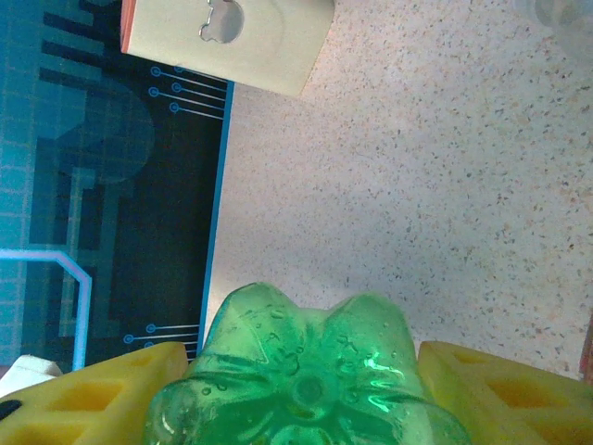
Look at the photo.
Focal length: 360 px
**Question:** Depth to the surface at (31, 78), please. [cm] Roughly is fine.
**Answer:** 56 centimetres.

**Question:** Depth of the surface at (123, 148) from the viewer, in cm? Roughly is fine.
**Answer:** 64 centimetres.

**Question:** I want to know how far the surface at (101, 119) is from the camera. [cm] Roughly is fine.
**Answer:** 62 centimetres.

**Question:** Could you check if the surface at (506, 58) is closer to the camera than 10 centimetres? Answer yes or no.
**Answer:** No.

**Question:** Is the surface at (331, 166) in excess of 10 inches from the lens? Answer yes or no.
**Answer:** Yes.

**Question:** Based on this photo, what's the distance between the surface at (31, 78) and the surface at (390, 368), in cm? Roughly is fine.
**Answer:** 70 centimetres.

